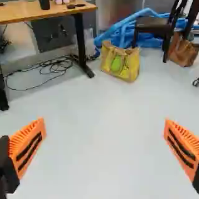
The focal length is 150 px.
Question: Quick one: depth of the wooden-topped desk located at x=27, y=14 (meters)?
Answer: 1.05 m

Question: How far off is the spot at pixel x=139, y=85 from whoever took this picture (meters)?
Answer: 1.58 m

Question: Depth to the spot at pixel x=56, y=138, please. Use meters.
Answer: 1.14 m

Question: Pick the nearer of the spot at pixel x=184, y=113 and the spot at pixel x=17, y=27.
Answer: The spot at pixel x=184, y=113

Question: How far away from the viewer does the spot at pixel x=19, y=105 sit (meters)?
Answer: 1.38 m

Question: Depth reading at the spot at pixel x=131, y=118 (meters)?
Answer: 1.26 m

